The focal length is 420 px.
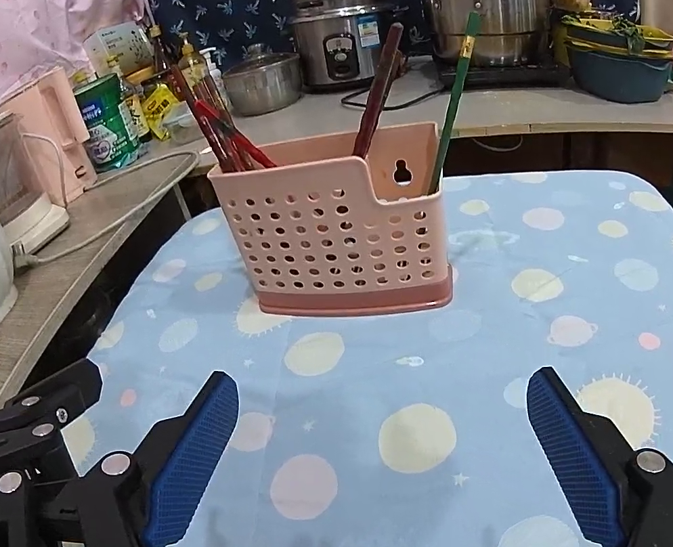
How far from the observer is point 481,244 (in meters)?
0.412

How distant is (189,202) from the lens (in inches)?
30.86

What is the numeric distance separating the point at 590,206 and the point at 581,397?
269mm

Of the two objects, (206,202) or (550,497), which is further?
(206,202)

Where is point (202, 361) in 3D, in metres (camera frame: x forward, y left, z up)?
(0.371, 0.126, -0.081)

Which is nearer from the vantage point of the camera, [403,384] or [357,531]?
[357,531]

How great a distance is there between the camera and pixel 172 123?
0.805m

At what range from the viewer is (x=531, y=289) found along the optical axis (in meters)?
0.343

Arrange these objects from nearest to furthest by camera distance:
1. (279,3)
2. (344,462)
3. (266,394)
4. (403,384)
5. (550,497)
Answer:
(550,497), (344,462), (403,384), (266,394), (279,3)

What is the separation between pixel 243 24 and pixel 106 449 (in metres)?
1.192

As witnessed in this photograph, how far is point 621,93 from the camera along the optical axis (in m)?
0.600

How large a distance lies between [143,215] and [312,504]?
468 mm

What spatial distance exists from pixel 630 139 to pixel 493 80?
307 mm

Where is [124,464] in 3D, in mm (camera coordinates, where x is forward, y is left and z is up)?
(72, 44, -39)

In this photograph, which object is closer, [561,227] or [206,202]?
[561,227]

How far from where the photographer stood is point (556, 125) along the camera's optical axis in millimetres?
571

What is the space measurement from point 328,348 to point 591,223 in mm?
311

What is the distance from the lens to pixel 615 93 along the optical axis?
23.87 inches

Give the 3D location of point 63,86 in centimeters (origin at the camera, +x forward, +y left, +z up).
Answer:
(56.9, 48.9, 31.8)

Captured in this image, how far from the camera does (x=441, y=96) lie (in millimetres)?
753

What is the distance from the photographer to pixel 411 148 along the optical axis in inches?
13.22

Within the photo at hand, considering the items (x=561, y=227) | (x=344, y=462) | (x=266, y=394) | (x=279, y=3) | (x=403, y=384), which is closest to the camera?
(x=344, y=462)

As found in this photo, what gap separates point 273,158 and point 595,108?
59.3cm
